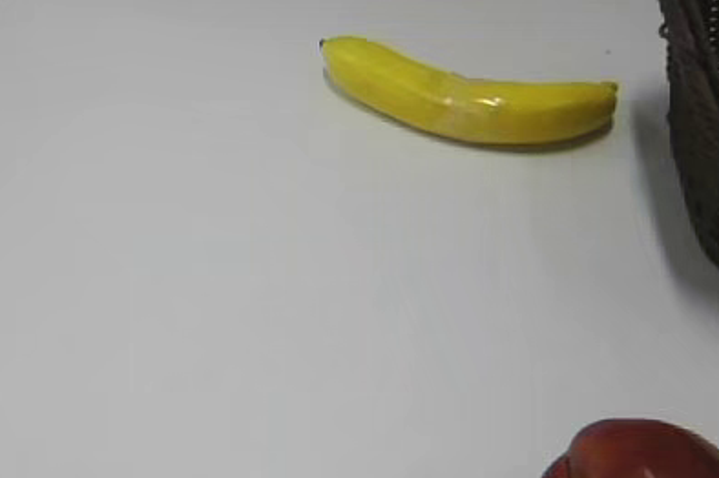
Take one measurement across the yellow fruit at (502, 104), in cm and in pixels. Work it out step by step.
Real size ≈ 15.7 cm
Edge pixels: (329, 74), (606, 123)
Apparent size = sqrt((606 - 329)^2 + (123 - 74)^2) = 281 px
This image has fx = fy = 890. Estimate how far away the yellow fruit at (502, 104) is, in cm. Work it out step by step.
Depth = focal length * real size / apparent size = 890 * 15.7 / 281 = 49.7 cm
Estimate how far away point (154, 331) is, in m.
0.430
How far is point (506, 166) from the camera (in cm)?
48.9
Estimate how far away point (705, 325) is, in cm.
40.9
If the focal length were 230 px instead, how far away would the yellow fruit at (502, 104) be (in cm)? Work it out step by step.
Depth = focal length * real size / apparent size = 230 * 15.7 / 281 = 12.9 cm
